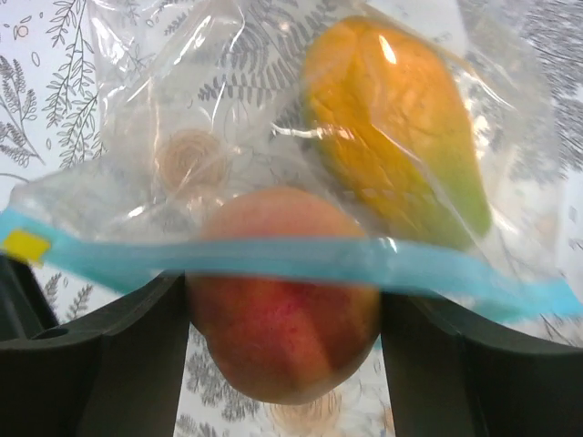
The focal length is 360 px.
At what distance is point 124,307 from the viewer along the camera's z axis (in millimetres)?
93

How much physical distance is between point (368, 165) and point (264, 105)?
0.077 metres

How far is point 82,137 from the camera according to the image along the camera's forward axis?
199 millimetres

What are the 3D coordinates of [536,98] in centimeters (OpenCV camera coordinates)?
(12.7, -6.4, 18.3)

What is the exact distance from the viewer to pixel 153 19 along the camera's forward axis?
19.2 centimetres

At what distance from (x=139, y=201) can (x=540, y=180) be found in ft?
0.710

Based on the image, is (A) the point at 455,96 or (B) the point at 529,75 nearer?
(A) the point at 455,96

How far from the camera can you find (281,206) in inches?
4.65

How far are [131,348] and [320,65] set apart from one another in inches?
4.82

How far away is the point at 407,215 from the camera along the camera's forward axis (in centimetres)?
14.9

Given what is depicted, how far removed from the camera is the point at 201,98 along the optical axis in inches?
7.63

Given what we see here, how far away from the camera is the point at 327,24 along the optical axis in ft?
0.616

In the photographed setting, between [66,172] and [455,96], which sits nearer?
[455,96]

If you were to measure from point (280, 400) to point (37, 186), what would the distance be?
0.606 feet

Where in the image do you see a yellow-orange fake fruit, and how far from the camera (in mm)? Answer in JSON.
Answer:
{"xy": [392, 145], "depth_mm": 139}

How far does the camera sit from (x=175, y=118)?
0.641ft

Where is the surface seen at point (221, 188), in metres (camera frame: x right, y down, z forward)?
(-0.038, -0.018, 0.197)

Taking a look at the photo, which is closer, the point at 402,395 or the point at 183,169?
the point at 402,395

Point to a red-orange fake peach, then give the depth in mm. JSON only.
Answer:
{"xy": [283, 319], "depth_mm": 107}

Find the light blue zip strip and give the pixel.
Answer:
(436, 269)
